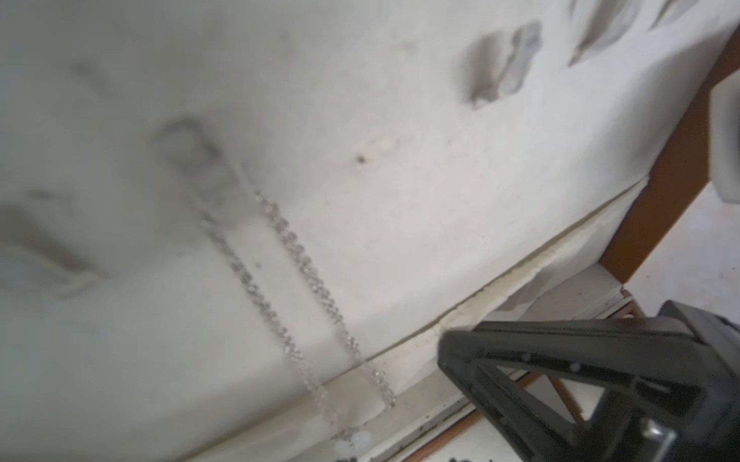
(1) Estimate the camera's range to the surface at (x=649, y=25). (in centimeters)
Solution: Seen from the camera, the surface at (x=649, y=25) lies at a depth of 7.3 cm.
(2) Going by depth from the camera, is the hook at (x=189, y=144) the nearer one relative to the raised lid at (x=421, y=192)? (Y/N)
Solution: Y
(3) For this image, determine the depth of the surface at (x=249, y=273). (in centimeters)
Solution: The depth of the surface at (x=249, y=273) is 6.4 cm.
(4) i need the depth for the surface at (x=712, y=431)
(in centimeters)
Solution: Looking through the camera, the surface at (x=712, y=431) is about 6.8 cm away.
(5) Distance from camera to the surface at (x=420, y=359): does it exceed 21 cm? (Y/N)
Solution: N
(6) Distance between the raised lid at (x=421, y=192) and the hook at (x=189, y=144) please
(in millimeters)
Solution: The distance from the raised lid at (x=421, y=192) to the hook at (x=189, y=144) is 41 mm.
